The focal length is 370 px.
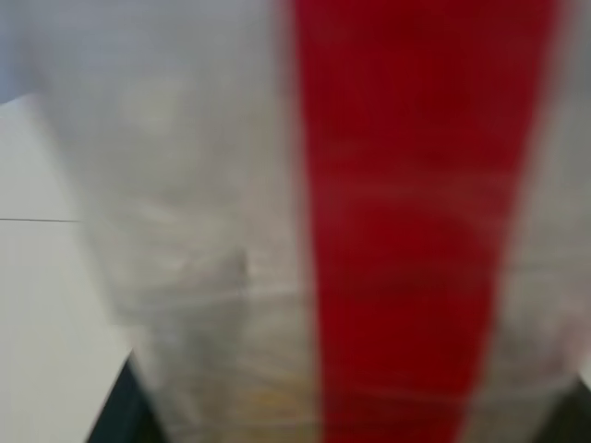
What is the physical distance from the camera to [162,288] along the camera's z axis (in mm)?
154

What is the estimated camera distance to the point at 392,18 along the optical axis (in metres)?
0.159

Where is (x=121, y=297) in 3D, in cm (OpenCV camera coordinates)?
(-7.4, 3.2, 15.4)

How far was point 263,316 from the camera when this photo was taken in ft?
0.403

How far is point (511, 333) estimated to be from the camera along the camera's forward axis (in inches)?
5.03

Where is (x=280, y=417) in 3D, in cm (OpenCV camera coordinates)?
(-0.3, 4.4, 8.2)

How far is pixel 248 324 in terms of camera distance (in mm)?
129

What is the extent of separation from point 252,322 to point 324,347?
25mm

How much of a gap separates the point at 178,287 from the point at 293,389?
0.260 feet

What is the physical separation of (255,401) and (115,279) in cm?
10.1

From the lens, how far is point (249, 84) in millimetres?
168

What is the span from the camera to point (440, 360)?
102 mm

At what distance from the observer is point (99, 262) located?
6.70 inches

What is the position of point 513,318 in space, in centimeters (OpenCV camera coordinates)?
(8.4, 3.7, 13.9)

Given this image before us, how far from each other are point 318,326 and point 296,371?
0.073ft

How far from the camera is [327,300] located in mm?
127
